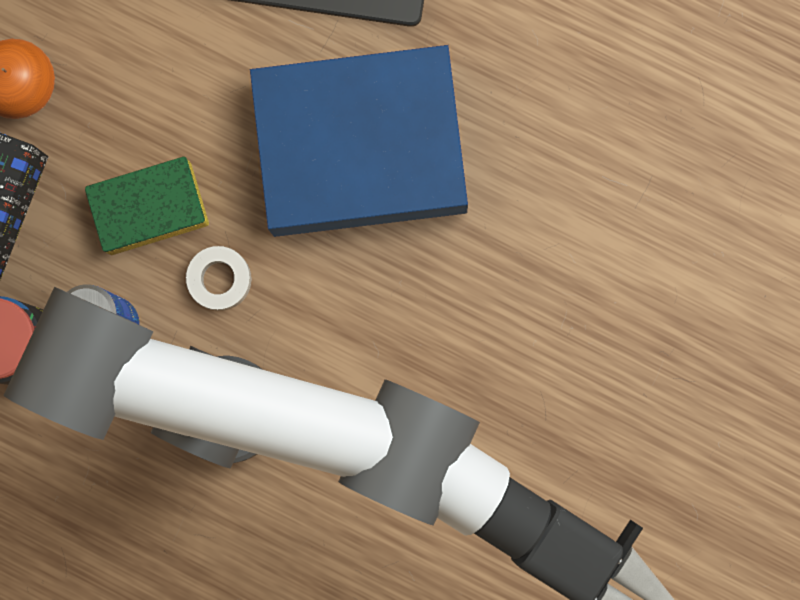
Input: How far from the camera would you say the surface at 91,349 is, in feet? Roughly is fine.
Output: 4 feet
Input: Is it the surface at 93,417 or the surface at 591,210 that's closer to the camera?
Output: the surface at 93,417
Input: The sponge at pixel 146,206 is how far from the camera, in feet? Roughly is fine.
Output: 6 feet
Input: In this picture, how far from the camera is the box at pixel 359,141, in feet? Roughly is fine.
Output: 6 feet
